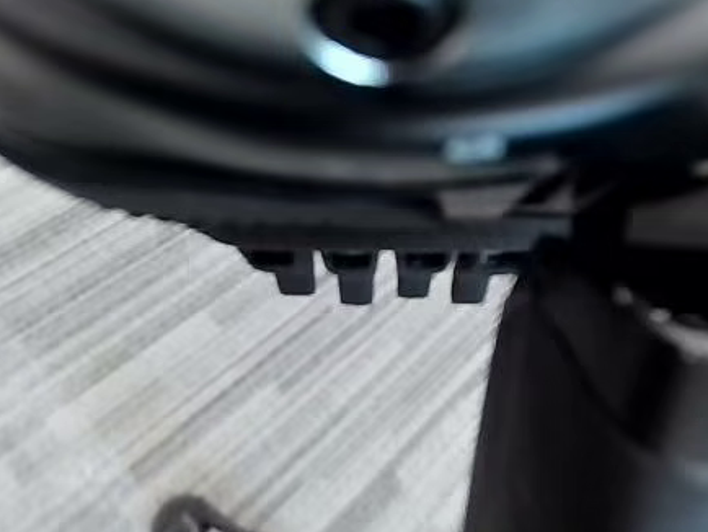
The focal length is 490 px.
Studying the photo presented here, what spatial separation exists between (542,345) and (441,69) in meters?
0.029

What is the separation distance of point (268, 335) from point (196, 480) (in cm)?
16.4

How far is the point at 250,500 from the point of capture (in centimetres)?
48.4

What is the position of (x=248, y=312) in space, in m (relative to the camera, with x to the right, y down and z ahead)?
(-0.119, 0.055, 0.552)

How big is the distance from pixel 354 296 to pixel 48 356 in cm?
49.3

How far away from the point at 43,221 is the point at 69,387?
0.586 ft

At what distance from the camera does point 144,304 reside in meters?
0.530

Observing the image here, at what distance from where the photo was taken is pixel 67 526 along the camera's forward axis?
44.9 centimetres

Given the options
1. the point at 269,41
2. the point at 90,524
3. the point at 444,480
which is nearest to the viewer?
the point at 269,41

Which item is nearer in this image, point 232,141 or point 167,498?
point 232,141

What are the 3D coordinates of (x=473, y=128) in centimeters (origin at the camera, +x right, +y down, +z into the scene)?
(1.1, -1.2, 4.5)

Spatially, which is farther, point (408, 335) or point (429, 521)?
point (408, 335)

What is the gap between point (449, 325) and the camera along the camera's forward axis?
0.600 meters

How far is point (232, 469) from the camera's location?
0.491 m

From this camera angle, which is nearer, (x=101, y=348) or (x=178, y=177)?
(x=178, y=177)

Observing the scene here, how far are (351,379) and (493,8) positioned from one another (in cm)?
52.8

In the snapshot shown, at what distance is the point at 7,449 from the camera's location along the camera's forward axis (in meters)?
0.461

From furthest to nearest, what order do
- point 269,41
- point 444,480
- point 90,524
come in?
point 444,480, point 90,524, point 269,41

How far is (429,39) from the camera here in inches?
1.81

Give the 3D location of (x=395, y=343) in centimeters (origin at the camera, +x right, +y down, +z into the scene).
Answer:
(5.0, 9.6, 57.6)

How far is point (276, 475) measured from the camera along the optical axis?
19.54 inches

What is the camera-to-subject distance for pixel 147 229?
22.01 inches

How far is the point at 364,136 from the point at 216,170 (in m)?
0.015
